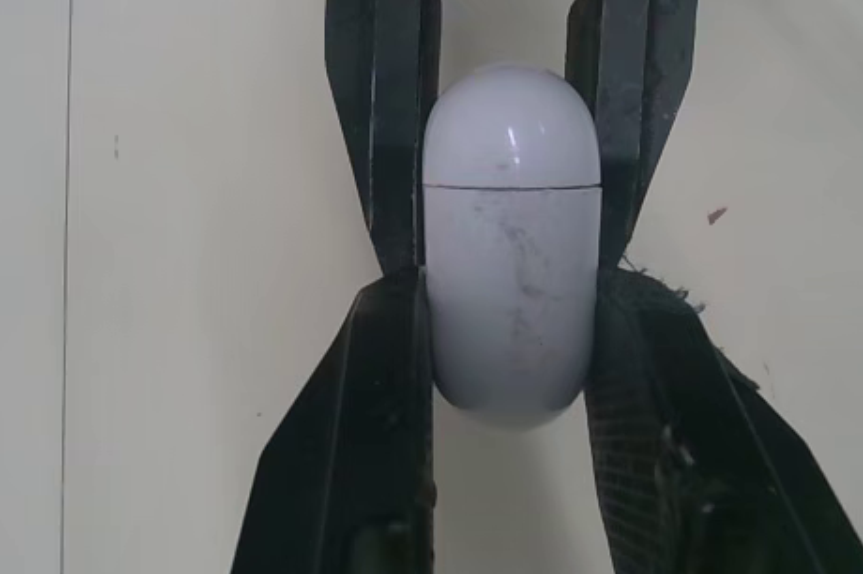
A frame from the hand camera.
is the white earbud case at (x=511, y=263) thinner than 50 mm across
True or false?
True.

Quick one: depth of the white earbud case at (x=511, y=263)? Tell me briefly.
It's about 80 mm away.

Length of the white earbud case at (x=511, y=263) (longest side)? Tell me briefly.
close to 42 mm

